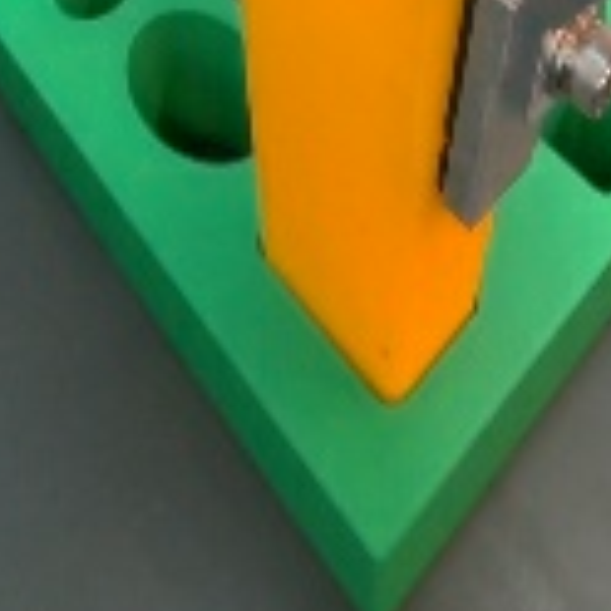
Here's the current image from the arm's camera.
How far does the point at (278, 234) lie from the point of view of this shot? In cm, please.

Its depth is about 19 centimetres.

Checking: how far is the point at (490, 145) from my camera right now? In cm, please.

It's roughly 13 centimetres from the lens.

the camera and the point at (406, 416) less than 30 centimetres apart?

yes

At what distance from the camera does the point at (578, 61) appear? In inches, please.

Depth: 4 inches.

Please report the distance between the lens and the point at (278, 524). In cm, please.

I'd estimate 23 centimetres.

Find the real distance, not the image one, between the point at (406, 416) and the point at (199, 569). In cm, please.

Roughly 8 centimetres in a straight line.

